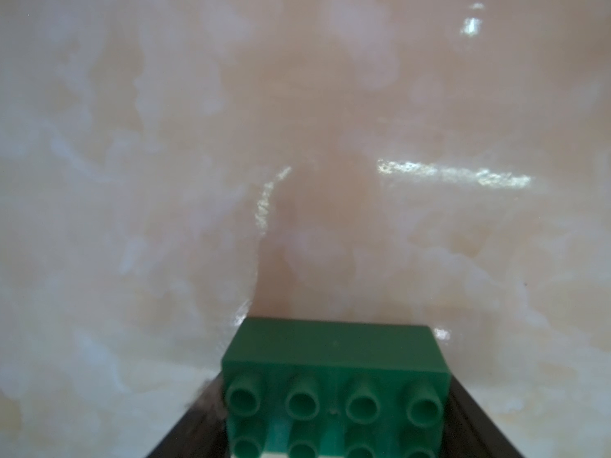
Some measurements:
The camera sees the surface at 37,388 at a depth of 0.119 metres.
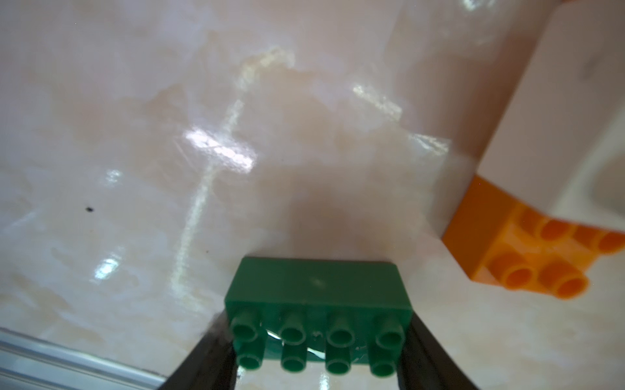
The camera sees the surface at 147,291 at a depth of 0.100 metres.
